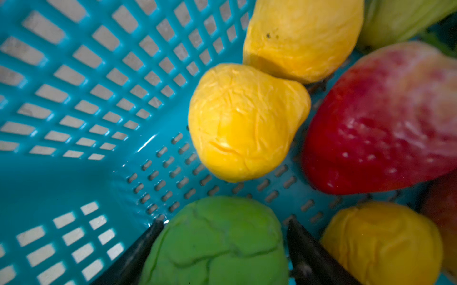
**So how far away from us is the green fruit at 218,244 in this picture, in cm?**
5.7cm

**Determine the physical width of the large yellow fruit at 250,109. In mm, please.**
48mm

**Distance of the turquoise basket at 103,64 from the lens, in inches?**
2.8in

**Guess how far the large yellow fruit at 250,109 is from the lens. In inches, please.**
2.5in

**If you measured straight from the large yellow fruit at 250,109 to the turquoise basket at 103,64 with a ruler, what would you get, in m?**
0.066m

